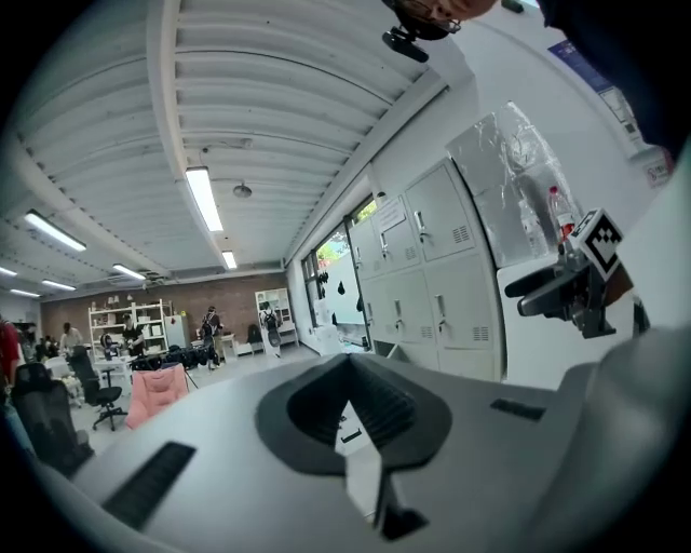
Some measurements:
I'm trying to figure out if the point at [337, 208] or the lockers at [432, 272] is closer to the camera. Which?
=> lockers at [432, 272]
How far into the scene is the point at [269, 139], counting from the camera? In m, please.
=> 1.22
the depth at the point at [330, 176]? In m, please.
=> 2.01
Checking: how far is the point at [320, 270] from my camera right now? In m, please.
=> 3.87
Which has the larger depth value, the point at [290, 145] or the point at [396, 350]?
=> point at [290, 145]
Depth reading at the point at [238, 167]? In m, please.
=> 1.42
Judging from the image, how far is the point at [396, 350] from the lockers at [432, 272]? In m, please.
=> 0.54
